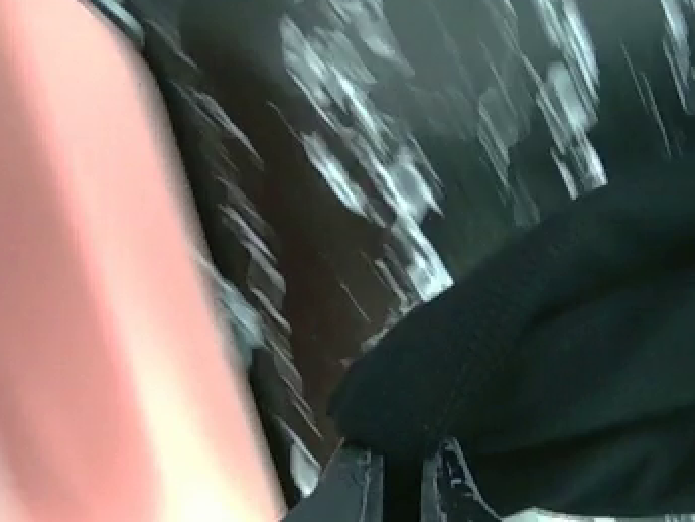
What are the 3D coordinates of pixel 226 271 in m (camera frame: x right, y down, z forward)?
(-0.062, 0.006, 0.419)

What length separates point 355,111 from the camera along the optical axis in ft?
1.278

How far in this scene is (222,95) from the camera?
0.414 m

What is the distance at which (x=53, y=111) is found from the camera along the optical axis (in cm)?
41.3

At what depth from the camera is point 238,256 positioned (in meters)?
0.416

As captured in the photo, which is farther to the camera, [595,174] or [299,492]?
[299,492]

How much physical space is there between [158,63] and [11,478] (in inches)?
9.42

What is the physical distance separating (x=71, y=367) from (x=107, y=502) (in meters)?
0.074

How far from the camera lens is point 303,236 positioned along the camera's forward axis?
1.322ft

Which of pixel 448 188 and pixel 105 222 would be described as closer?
pixel 448 188

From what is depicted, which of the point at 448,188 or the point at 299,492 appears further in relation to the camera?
the point at 299,492

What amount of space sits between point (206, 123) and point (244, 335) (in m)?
0.110

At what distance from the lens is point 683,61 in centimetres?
33.7

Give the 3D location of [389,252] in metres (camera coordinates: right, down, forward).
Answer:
(0.021, -0.003, 0.388)

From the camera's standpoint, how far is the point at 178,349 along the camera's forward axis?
0.402m

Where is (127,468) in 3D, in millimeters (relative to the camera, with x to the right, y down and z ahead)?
(-114, 109, 411)

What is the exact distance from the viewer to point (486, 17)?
0.366 metres

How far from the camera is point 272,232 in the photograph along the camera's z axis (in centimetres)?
40.8

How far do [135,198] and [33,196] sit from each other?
2.21 inches

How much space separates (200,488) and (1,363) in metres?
0.131

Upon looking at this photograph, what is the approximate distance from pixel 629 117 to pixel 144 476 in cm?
29.6
